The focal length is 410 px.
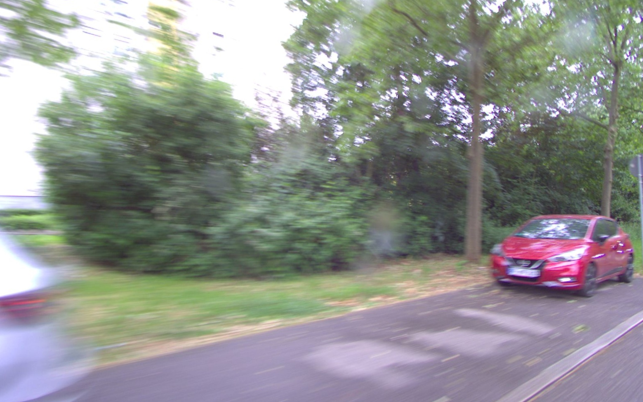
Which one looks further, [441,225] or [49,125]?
[441,225]

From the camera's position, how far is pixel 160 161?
11249 millimetres

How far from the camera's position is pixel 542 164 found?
25.9m

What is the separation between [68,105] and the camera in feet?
36.5

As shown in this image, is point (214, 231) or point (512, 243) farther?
point (214, 231)

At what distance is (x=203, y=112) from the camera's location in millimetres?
10496

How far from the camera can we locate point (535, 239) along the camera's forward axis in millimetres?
7680

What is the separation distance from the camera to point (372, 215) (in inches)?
490

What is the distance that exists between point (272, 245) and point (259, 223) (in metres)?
0.91

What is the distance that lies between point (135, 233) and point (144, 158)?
1906 millimetres

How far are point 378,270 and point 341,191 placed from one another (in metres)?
3.65

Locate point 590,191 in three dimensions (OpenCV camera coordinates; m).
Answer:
(18.85, -0.64, 28.41)

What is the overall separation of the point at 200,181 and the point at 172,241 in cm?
153

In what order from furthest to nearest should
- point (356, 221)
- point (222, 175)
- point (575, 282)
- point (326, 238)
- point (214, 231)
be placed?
1. point (356, 221)
2. point (222, 175)
3. point (326, 238)
4. point (214, 231)
5. point (575, 282)

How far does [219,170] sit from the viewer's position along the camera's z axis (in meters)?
11.2

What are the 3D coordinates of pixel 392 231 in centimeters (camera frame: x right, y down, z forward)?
(211, 88, 1207)

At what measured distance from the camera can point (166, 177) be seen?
1046cm

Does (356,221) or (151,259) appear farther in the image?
(356,221)

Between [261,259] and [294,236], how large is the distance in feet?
3.93

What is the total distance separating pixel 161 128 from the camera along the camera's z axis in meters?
10.3

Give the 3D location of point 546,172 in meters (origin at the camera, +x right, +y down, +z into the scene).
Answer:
(13.87, -1.68, 25.03)

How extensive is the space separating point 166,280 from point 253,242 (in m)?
1.86

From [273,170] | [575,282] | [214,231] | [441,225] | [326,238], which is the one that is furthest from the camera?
[441,225]
